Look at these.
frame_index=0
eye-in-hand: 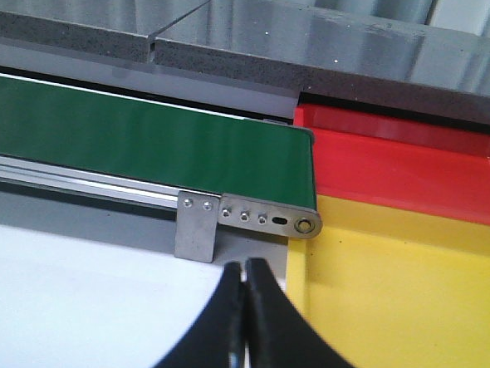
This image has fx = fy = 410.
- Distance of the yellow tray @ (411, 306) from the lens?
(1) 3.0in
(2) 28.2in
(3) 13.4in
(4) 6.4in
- 3
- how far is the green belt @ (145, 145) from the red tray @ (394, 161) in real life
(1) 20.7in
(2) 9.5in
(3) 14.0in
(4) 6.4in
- 3
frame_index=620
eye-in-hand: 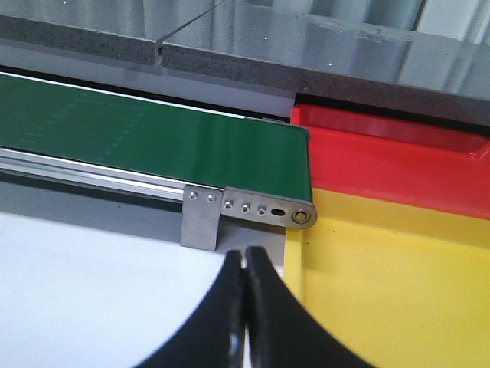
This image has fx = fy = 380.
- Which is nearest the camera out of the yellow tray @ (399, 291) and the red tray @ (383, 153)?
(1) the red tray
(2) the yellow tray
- 2
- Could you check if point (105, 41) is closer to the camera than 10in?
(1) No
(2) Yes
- 1
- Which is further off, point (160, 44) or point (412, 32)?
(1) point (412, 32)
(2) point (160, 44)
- 1
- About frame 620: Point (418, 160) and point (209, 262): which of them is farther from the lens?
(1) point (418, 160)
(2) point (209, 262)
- 1
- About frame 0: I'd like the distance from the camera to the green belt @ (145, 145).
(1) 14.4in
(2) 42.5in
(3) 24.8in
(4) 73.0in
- 1
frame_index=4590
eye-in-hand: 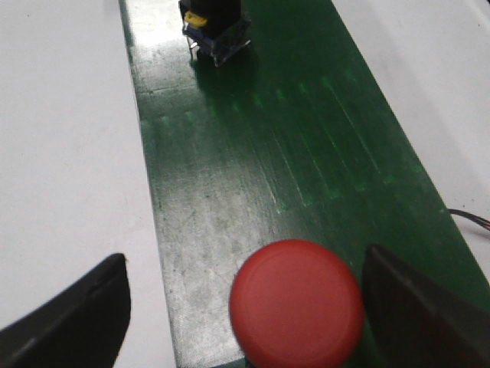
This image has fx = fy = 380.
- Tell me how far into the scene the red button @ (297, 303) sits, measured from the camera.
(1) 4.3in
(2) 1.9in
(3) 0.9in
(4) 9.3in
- 1
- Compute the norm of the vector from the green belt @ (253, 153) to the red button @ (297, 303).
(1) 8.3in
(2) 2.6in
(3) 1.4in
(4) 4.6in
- 4
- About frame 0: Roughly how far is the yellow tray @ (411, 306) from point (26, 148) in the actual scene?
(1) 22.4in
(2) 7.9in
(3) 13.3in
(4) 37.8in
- 3
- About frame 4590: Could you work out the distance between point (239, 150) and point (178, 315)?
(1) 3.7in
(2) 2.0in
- 1
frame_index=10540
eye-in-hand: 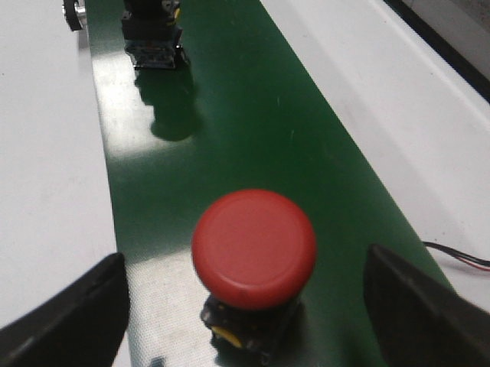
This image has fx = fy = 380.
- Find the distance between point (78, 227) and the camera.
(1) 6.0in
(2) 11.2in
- 2
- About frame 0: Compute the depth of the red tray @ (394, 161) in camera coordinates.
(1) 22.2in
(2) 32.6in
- 1
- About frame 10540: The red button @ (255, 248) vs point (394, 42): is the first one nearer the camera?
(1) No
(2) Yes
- 2
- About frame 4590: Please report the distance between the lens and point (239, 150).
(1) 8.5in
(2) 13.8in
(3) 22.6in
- 1
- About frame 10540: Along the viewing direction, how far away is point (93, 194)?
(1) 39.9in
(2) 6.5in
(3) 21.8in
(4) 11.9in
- 4
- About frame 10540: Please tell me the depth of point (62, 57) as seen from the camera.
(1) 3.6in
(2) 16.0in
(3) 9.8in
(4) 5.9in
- 2
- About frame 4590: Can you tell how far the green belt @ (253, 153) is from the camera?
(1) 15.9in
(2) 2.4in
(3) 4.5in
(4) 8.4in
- 4
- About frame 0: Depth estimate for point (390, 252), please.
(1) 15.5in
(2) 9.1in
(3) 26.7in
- 1
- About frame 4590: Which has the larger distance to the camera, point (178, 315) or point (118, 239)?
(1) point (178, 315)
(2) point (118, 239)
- 2
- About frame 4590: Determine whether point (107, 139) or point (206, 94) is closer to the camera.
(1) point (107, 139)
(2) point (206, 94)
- 2
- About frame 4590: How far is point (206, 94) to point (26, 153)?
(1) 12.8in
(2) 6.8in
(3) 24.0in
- 2
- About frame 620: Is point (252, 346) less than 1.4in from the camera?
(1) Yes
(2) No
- 2
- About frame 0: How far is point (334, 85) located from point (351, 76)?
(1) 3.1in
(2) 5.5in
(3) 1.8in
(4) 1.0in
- 4
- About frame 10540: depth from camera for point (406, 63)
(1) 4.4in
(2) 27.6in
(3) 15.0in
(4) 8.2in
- 3
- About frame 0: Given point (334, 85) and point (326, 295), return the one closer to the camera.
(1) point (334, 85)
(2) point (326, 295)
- 2
